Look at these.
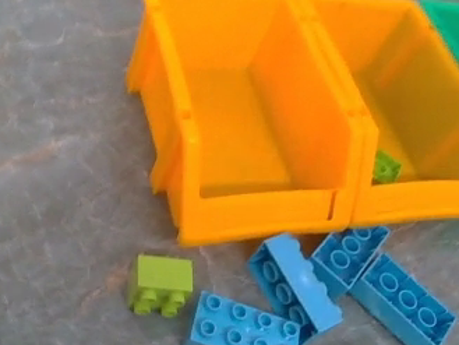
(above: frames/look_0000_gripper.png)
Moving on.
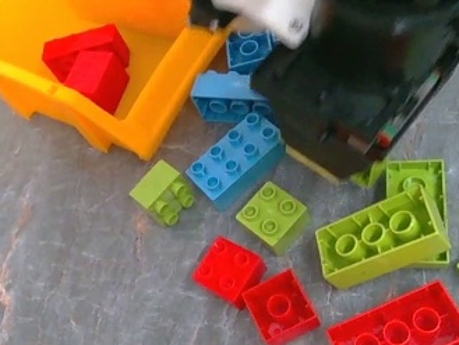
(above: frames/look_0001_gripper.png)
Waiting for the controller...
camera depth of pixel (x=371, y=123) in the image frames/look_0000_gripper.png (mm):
361
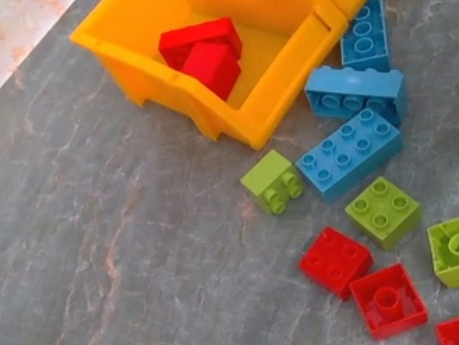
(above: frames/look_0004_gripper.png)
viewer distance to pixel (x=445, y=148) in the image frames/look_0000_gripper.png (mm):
442
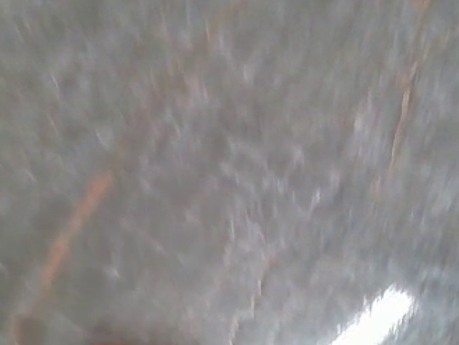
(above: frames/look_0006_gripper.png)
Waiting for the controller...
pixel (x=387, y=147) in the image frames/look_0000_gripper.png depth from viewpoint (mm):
477
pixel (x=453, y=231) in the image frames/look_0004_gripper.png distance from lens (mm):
323
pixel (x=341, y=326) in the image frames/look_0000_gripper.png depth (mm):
359
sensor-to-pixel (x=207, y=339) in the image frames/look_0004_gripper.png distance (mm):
356
